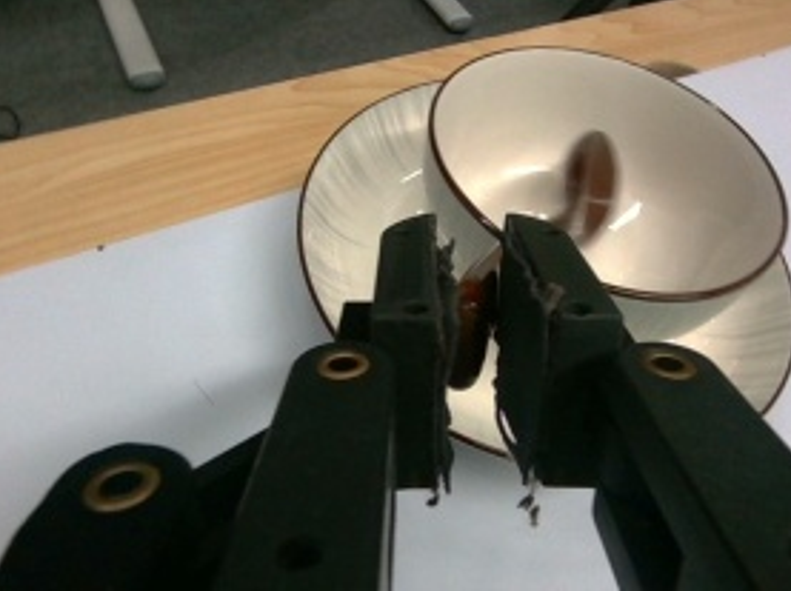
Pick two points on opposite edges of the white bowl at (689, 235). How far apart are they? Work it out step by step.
True span ≈ 11.2 cm
Edges: (443, 88), (777, 251)
Span in the image = √((777 − 443)² + (251 − 88)²) = 372 px
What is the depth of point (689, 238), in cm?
21.7
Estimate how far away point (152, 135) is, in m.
0.30
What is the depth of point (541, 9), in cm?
165.6
